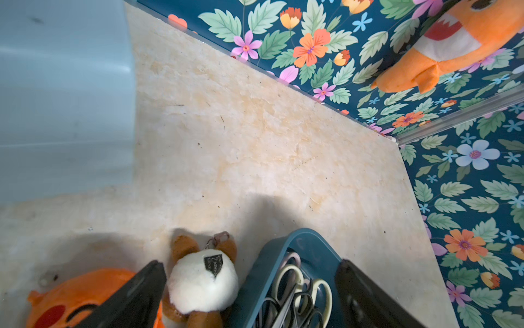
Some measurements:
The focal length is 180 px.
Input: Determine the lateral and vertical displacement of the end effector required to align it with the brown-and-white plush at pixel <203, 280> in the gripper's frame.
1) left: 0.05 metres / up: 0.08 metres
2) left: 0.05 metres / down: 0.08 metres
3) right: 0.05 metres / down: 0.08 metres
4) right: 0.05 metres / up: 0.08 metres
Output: 2)
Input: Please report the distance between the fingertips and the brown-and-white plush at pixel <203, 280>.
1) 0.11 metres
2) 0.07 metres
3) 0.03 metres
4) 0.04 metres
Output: 1)
